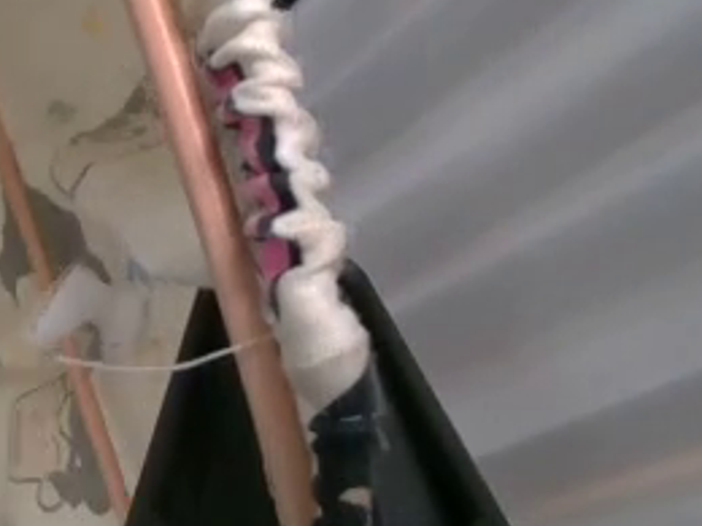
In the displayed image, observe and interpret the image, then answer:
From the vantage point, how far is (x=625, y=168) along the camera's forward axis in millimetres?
1227

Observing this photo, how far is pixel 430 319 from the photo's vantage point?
4.795ft

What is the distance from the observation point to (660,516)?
46.81 inches

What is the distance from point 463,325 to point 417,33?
482 millimetres

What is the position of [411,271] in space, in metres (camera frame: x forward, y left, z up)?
(1.504, -0.093, -0.015)

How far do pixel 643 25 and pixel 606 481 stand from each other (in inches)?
23.86

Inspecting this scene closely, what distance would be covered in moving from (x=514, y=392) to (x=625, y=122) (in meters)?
0.416

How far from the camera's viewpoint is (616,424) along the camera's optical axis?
122.9 centimetres

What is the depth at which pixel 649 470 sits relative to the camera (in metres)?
1.204

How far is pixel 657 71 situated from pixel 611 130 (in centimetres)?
9.2

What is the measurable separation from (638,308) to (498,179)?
0.950 feet

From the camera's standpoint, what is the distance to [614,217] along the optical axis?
4.045 ft

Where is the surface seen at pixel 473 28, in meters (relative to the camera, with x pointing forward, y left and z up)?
(1.394, -0.179, 0.358)

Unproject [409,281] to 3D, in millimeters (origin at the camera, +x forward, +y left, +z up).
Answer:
(1503, -89, -33)

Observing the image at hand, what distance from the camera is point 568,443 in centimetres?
128.1

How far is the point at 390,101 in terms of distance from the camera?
1524 millimetres

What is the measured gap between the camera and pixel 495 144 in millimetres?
1375

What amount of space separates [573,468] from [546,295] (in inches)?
9.66
